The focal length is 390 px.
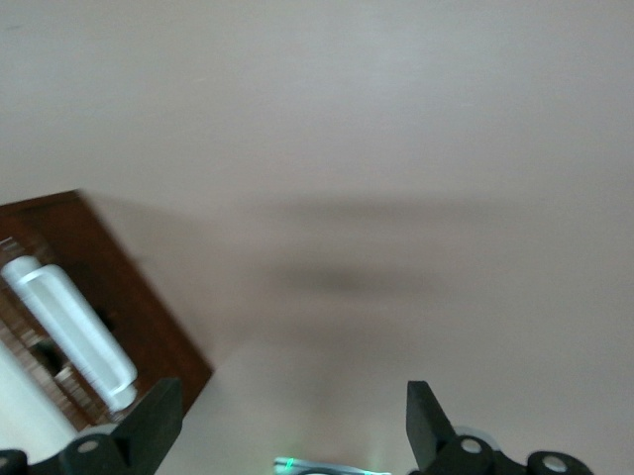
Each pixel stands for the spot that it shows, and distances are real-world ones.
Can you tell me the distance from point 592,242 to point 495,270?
0.398 feet

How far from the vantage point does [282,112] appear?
48.8 cm

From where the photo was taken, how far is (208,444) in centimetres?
70.6

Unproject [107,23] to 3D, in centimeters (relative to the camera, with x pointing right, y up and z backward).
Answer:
(-26.8, 27.8, -48.2)

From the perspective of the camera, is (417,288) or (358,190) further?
(417,288)

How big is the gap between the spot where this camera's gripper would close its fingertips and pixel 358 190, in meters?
0.372

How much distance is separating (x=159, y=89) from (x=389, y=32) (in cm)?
29.9

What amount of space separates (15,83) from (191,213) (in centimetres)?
29.4

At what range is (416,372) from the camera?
1.940 feet

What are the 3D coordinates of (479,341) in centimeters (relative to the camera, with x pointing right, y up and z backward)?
(23.4, -14.4, -55.8)

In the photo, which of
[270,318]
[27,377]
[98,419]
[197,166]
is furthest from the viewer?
[270,318]

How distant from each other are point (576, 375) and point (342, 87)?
523 millimetres

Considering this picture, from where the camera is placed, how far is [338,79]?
0.465 metres

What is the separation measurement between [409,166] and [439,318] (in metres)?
0.224

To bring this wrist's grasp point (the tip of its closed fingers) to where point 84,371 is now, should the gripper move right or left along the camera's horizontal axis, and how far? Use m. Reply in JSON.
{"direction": "left", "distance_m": 0.257}

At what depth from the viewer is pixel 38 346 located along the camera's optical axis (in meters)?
0.417

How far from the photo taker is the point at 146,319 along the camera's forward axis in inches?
22.29

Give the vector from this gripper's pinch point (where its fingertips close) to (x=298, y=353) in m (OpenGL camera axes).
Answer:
(-0.021, -0.123, -0.446)

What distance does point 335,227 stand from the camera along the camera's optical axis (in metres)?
0.531

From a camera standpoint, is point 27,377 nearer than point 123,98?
Yes

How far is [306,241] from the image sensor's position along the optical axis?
1.783 feet

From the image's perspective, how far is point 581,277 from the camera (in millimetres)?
507

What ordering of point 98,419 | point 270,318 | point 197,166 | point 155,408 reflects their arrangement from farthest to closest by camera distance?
1. point 270,318
2. point 197,166
3. point 98,419
4. point 155,408

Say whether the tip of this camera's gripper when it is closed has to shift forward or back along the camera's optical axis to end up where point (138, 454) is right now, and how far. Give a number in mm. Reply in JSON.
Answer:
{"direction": "back", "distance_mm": 50}

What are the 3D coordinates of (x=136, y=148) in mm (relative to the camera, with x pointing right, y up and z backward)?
(-256, 131, -533)

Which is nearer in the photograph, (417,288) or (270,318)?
(417,288)

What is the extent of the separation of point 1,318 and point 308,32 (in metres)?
0.460
